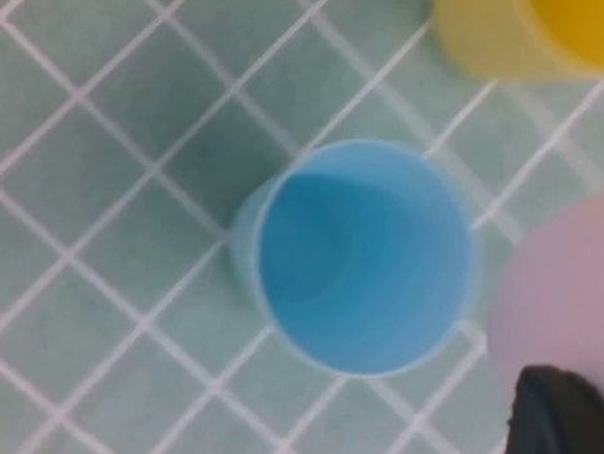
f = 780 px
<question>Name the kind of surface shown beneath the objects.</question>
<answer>Green tiles with pale lines</answer>
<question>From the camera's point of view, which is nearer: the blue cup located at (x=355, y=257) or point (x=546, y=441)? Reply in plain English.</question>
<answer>Between the blue cup located at (x=355, y=257) and point (x=546, y=441), the one more in the foreground is point (x=546, y=441).</answer>
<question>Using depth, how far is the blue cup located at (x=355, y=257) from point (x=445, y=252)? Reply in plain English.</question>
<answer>The 3D distance between the blue cup located at (x=355, y=257) and point (x=445, y=252) comes to 4.8 cm.</answer>
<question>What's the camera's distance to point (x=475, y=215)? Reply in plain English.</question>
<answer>The z-distance from the camera to point (x=475, y=215) is 34.9 cm.</answer>
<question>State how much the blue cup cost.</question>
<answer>I can't tell from the photo what the blue cup cost.</answer>
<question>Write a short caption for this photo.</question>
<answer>Colourful cups seen from above</answer>
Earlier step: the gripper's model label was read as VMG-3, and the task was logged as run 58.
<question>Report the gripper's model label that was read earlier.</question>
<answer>The gripper's model label was read as VMG-3.</answer>
